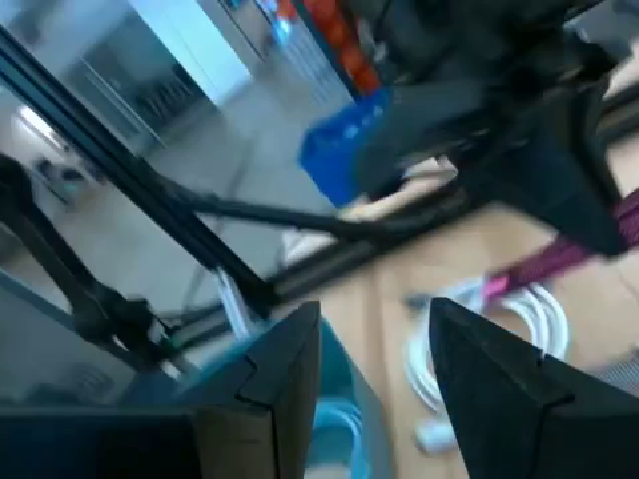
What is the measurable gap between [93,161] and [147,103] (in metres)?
4.834

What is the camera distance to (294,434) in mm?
72

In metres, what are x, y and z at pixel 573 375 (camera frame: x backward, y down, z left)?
(-0.065, 0.021, -0.039)

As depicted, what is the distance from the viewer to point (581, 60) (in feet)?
0.688

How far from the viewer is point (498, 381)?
69 millimetres

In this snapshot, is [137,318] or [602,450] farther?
[137,318]

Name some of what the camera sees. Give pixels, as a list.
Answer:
- cable (530, 274)

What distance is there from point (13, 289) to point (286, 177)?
6.695 ft

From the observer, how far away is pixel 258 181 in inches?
133.65

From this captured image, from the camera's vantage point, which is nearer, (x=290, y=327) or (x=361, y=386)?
(x=290, y=327)

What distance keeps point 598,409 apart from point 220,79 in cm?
528.8

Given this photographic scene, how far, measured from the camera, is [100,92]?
4.632 meters

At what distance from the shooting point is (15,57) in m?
0.444

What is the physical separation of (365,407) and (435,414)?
68 mm

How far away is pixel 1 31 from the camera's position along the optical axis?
0.439 m

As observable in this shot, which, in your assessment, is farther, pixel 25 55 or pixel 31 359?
pixel 31 359

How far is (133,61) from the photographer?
4.637m

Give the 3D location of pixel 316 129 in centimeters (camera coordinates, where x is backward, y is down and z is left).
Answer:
(-250.7, -63.7, 1.8)
